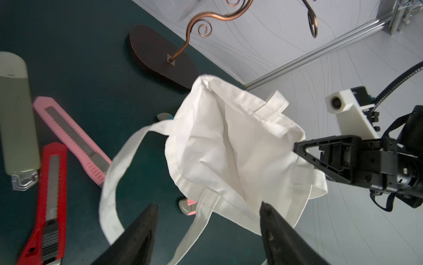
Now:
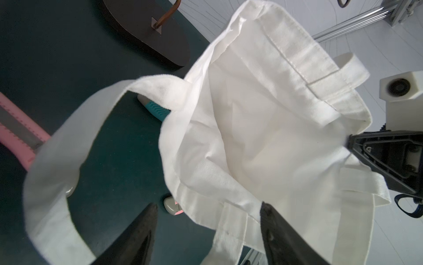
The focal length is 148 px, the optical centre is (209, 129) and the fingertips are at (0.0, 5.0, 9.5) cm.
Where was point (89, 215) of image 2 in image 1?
[123, 207]
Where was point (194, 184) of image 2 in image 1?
[189, 177]
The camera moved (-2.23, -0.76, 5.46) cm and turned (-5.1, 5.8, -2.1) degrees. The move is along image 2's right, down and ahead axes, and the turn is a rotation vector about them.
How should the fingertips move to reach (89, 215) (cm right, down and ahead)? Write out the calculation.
Match in image 1: (123, 207)
Lens distortion: small
Without the rotation = (123, 207) rotated by (5.1, -5.8, 2.1) degrees = (103, 192)
Parallax in y = 192 - 215 = -23 px
Pixels from centre = 192 - 129 = 63 px
Depth = (focal length · move down - pixels from centre · move ahead) / parallax = (148 · (-0.76) - 63 · 5.46) / (-23) = (-112.48 - 343.98) / (-23) = -456.46 / (-23) = 19.8 cm
Right of the camera ≈ -16.0 cm
Down from the camera ≈ 10.8 cm
From the fingertips = (right, down, depth) - fingertips = (-16.0, 10.8, 19.8) - (0.0, 5.0, 9.5) = (-16.0, 5.8, 10.3) cm
Is that point where the fingertips would close? no
